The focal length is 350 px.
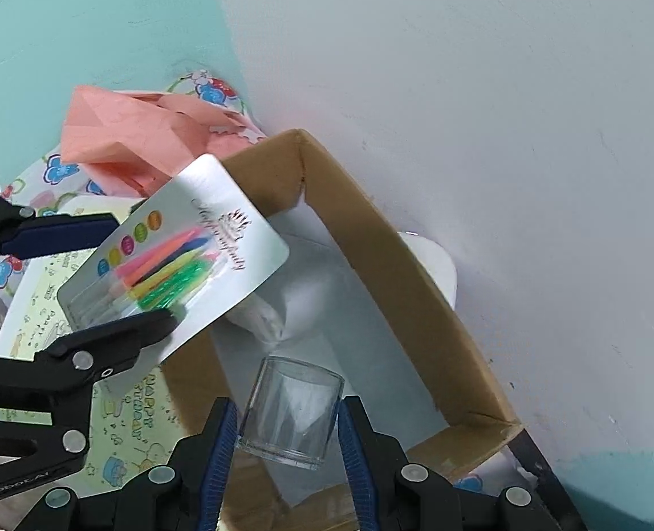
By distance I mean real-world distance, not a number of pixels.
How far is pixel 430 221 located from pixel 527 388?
0.223m

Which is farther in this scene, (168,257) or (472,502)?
(168,257)

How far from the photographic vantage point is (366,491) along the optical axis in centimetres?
7.1

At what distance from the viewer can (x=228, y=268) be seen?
15.4 centimetres

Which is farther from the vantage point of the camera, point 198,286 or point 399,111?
point 399,111

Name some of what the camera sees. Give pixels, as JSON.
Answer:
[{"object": "clear plastic cup", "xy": [292, 412]}]

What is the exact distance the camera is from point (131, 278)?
15.5cm

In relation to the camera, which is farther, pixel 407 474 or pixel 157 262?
pixel 157 262

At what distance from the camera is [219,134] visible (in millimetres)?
461

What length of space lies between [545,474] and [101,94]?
783 millimetres

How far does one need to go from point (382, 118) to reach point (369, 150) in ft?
0.179

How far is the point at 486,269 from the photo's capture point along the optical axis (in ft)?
1.085

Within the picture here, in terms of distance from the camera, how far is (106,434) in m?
0.292

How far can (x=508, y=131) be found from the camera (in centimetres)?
22.3

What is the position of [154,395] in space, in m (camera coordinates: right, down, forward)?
(-0.181, 0.134, 0.318)

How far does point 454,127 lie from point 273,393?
258 millimetres

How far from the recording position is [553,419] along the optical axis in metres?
0.314

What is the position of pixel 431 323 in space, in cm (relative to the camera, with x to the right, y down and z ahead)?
(6.1, 3.2, 19.6)
